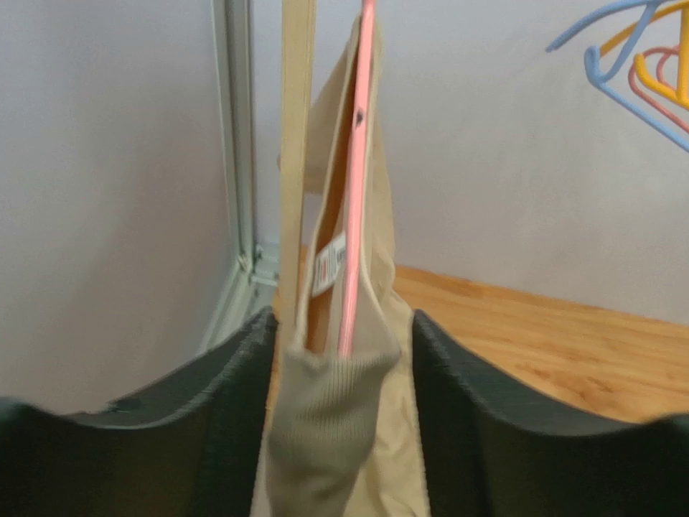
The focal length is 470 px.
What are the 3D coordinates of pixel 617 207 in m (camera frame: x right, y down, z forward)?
(0.335, -0.062, 0.568)

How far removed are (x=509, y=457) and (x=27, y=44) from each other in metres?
0.294

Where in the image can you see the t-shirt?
(332, 420)

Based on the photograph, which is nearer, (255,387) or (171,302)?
(255,387)

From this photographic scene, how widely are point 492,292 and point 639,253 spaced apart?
0.644 feet

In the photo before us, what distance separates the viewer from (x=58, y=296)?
0.301 metres

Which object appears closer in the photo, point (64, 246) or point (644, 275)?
point (64, 246)

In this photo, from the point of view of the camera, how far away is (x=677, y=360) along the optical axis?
65.1 cm

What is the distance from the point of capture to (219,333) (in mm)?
619

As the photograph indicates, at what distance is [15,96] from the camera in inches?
9.42

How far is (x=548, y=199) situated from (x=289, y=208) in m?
0.445

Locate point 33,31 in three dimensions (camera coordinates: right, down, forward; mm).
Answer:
(-163, -119, 243)

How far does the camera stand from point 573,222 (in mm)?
597

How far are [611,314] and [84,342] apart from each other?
0.686m

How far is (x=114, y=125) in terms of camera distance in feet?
1.085

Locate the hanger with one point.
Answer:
(357,161)

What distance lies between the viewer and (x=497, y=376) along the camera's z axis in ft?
0.306

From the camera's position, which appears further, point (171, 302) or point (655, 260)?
point (655, 260)

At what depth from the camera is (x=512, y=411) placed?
0.072 meters
